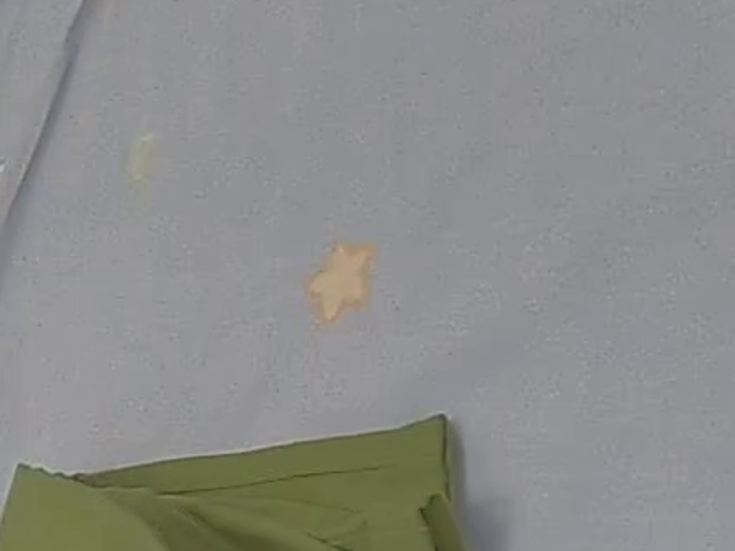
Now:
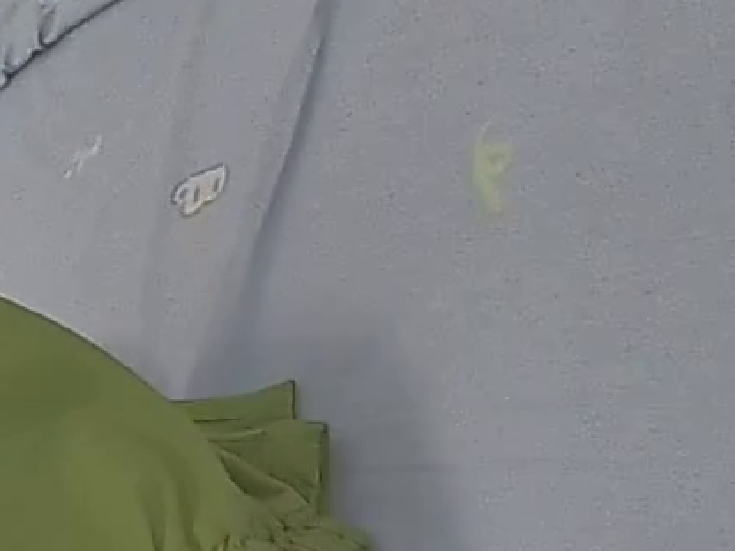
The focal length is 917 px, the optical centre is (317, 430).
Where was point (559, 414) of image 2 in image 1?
[141, 314]
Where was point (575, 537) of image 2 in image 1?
[137, 391]
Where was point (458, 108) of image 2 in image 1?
[131, 111]
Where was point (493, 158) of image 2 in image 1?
[141, 146]
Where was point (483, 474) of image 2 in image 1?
[100, 360]
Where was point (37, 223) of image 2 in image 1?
out of view
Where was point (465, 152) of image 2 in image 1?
[128, 143]
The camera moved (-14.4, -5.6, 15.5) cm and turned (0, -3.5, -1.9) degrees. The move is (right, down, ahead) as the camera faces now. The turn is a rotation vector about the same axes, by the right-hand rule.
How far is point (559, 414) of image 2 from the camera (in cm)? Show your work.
In image 1: (141, 314)
Lens distortion: small
Corrected for the turn = (141, 314) rotated by (0, 3.5, 1.9) degrees = (202, 310)
Shift in x = 202 - 559 = -357 px
Pixels from centre = 202 - 317 = -115 px
Depth = (focal length * move right - pixels from centre * move ahead) / shift = (917 * (-14.4) - (-115) * 15.5) / (-357) = (-13204.8 - (-1782.5)) / (-357) = -11422.3 / (-357) = 32.0 cm
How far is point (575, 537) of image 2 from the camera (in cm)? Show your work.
In image 1: (137, 391)
Lens distortion: small
Corrected for the turn = (137, 391) rotated by (0, 3.5, 1.9) degrees = (196, 386)
Shift in x = 196 - 575 = -379 px
Pixels from centre = 196 - 317 = -121 px
Depth = (focal length * move right - pixels from centre * move ahead) / shift = (917 * (-14.4) - (-121) * 15.5) / (-379) = (-13204.8 - (-1875.5)) / (-379) = -11329.3 / (-379) = 29.9 cm
